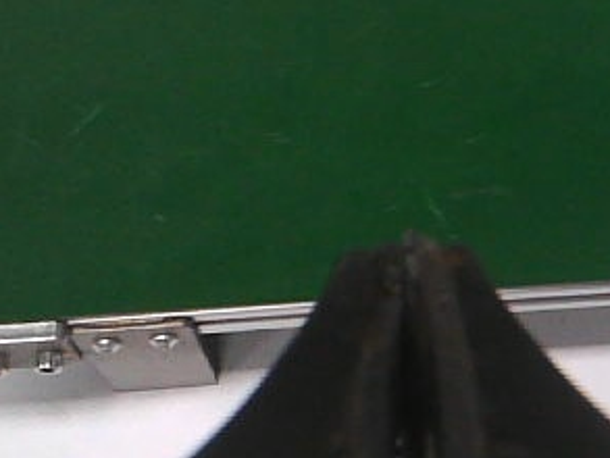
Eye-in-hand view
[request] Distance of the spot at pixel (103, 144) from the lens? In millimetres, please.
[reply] 313 millimetres
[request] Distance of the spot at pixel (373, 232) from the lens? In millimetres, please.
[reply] 298 millimetres
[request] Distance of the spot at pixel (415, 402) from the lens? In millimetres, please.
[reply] 100 millimetres
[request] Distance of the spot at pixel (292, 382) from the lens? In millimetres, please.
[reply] 89 millimetres
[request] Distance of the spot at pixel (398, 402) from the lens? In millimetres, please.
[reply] 96 millimetres
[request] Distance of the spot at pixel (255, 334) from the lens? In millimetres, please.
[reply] 360 millimetres
